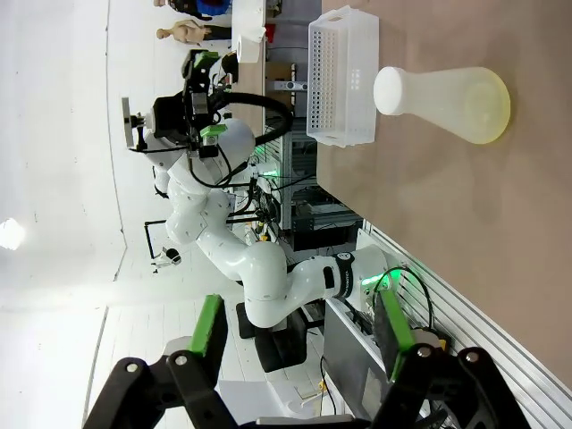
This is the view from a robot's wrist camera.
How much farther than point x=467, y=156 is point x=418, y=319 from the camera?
Roughly 33 cm
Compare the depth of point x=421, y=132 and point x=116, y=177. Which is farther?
Point x=116, y=177
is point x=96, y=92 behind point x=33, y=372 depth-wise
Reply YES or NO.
YES
